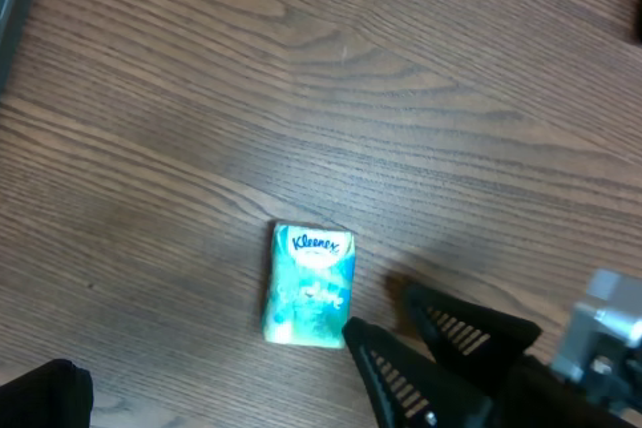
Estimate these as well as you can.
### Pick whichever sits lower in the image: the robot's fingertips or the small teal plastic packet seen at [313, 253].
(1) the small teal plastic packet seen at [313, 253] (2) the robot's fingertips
2

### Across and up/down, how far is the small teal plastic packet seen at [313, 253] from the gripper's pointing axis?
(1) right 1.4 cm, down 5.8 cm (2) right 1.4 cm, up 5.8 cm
1

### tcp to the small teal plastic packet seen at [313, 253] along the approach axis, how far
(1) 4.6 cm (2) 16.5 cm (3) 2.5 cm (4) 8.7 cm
2

